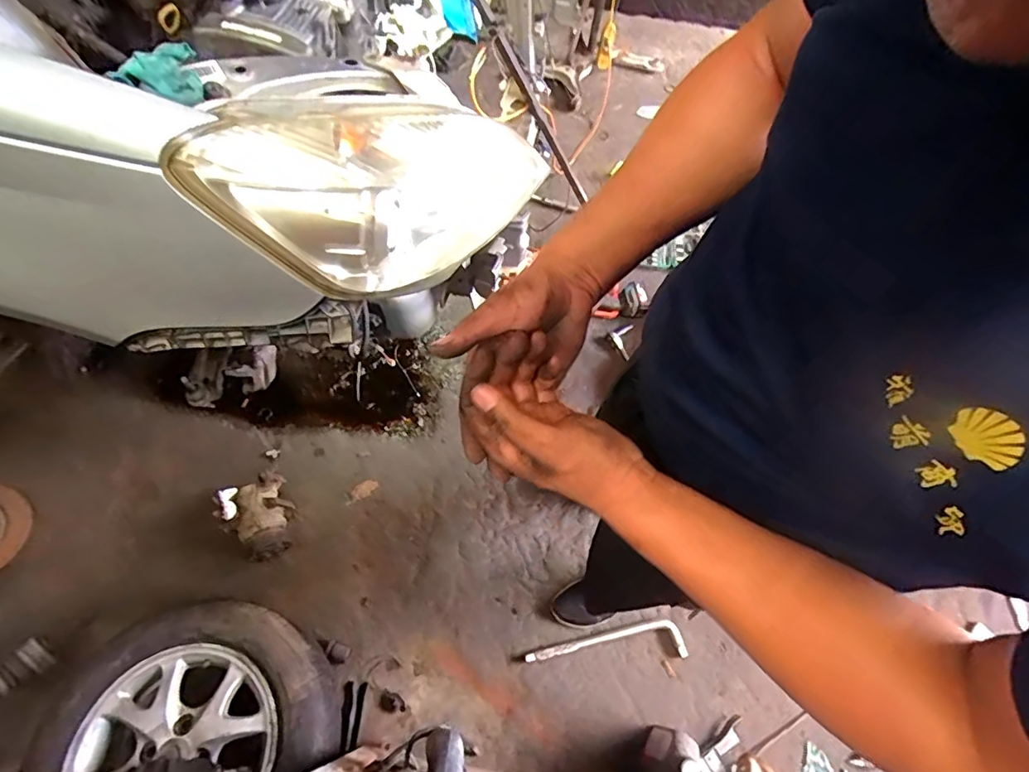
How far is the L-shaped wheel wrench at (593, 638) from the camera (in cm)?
127.9
